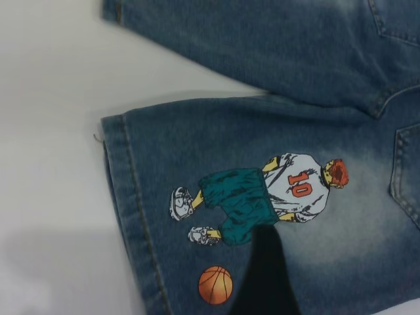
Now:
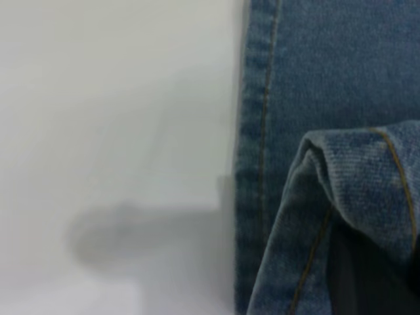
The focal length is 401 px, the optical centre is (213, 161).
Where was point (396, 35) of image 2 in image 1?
out of view
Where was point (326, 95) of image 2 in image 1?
out of view
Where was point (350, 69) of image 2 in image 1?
out of view
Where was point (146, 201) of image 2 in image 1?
out of view
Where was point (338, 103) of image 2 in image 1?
out of view
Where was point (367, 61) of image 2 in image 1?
out of view
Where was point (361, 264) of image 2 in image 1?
on the gripper
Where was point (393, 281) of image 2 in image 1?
on the gripper
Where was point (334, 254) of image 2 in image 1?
on the gripper
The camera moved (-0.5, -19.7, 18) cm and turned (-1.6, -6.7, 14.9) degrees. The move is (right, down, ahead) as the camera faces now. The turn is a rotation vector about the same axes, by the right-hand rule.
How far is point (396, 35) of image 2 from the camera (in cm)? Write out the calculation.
In image 1: out of view, so can't triangulate
Estimated depth ≈ 20.0 cm
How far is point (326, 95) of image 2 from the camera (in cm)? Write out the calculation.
In image 1: out of view, so can't triangulate
Estimated depth ≈ 18.8 cm
